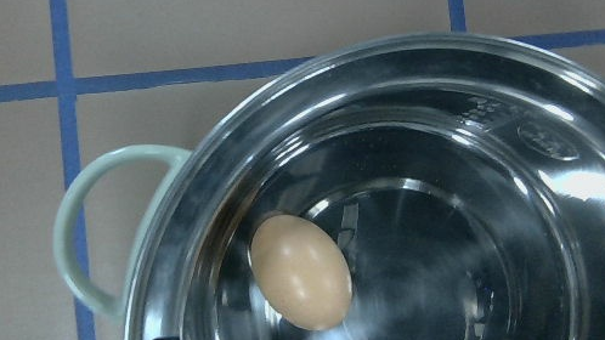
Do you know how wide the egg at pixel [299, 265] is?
6.1 cm
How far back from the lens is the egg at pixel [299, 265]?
27.5 cm
